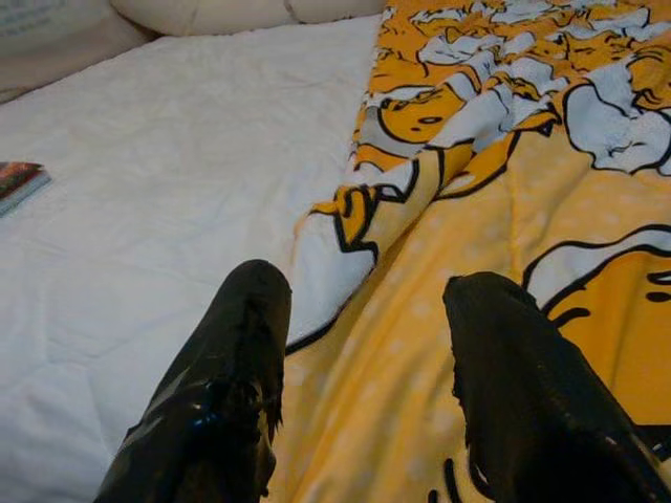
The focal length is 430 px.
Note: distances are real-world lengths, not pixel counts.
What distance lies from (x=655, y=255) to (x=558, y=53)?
0.471m

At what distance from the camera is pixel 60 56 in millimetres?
980

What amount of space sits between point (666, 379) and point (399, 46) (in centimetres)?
72.3

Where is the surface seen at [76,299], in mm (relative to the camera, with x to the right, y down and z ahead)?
(-206, 41, 344)

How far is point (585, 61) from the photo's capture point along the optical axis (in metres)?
0.602

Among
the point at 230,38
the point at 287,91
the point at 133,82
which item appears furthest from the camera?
the point at 230,38

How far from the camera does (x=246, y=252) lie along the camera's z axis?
0.356 meters

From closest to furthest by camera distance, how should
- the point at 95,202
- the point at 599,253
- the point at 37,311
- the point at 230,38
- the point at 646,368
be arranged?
the point at 646,368, the point at 599,253, the point at 37,311, the point at 95,202, the point at 230,38

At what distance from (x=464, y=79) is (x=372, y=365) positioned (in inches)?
17.41

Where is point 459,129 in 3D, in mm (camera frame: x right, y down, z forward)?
(117, -109, 386)

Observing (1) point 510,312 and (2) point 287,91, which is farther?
(2) point 287,91

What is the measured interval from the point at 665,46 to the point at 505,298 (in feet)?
2.047

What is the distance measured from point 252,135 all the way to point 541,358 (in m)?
0.537

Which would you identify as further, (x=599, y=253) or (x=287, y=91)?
(x=287, y=91)

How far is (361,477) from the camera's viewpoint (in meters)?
0.206

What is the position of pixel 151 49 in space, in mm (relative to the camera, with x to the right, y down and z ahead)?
(-461, -508, 1086)

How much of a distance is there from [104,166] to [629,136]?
585mm

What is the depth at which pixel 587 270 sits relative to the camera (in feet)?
0.861

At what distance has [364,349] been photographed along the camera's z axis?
25.2cm

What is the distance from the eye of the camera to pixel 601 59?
1.993 ft

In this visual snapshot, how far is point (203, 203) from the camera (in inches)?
16.96

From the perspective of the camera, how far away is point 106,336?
311mm
